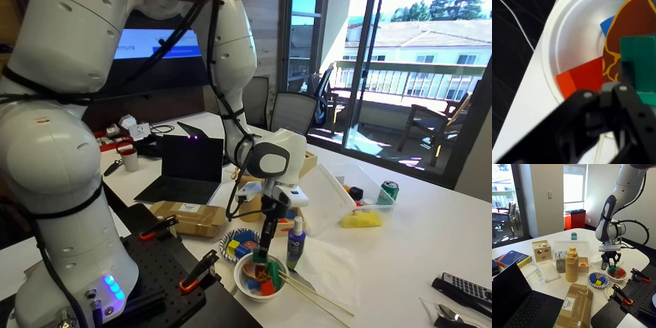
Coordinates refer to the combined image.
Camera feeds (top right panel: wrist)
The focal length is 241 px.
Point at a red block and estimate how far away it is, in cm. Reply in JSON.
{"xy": [587, 77], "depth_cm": 22.8}
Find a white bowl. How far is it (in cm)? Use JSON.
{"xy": [549, 47], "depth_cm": 23.0}
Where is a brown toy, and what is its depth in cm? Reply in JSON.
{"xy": [635, 19], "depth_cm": 21.1}
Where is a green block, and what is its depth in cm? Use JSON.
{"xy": [648, 52], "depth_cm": 16.8}
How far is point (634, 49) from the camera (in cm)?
17.3
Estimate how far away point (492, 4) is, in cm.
108.8
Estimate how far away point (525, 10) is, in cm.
104.2
